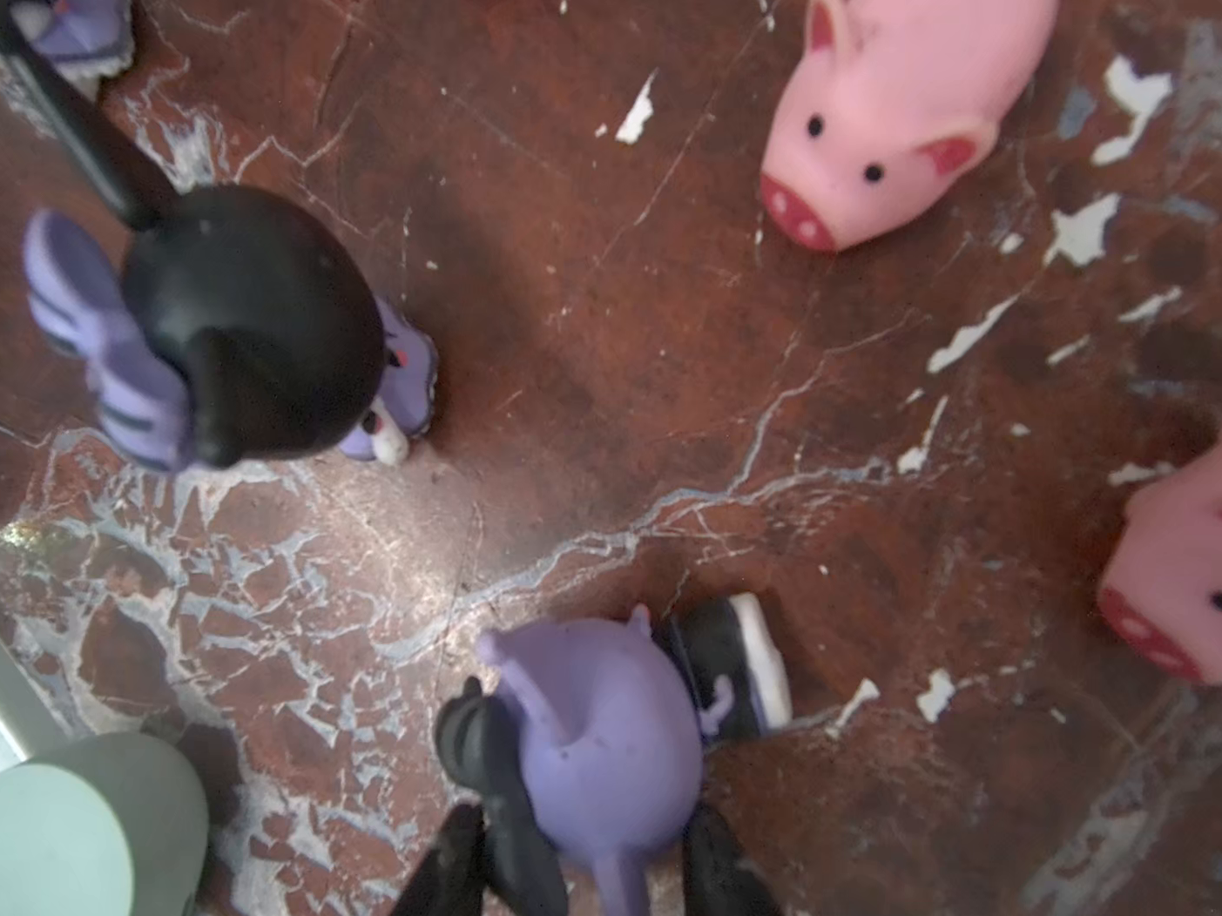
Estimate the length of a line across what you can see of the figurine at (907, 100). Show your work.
Physical size ≈ 3.1 cm
Edges: (796, 69), (998, 127)
Size in pixels = sqrt((998 - 796)^2 + (127 - 69)^2) = 210 px
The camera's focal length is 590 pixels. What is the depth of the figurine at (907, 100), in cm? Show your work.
Depth = focal length * physical size / size in pixels = 590 * 3.1 / 210 = 8.7 cm
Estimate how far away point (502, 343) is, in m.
0.121
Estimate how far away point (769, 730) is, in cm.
10.2
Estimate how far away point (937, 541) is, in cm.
10.8
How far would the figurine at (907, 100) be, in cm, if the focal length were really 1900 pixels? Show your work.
Depth = focal length * physical size / size in pixels = 1900 * 3.1 / 210 = 28.0 cm
